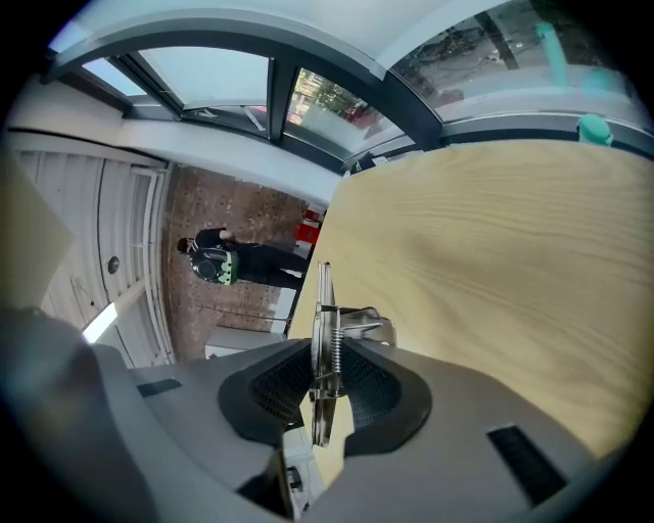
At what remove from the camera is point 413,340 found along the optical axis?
0.469ft

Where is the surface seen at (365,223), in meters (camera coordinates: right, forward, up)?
(0.066, 0.273, 0.071)

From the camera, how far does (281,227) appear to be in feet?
8.125

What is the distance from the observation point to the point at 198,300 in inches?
93.34

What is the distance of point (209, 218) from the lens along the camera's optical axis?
202.8 centimetres

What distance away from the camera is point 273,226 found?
7.964 ft

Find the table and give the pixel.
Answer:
(492, 255)

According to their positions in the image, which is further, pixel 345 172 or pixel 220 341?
pixel 220 341

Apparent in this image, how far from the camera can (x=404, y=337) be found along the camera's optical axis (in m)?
0.154

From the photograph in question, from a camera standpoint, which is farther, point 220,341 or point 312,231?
point 220,341

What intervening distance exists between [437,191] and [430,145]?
0.593m

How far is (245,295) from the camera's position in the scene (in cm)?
268.3

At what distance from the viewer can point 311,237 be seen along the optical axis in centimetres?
180.5

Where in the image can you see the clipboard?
(323, 305)

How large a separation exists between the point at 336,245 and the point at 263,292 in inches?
110.50

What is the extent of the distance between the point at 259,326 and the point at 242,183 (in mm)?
2761

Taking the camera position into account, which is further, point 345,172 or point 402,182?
point 345,172

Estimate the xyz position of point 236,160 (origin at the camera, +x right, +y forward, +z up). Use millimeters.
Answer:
(-764, 1030, 836)

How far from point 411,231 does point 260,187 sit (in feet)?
8.394
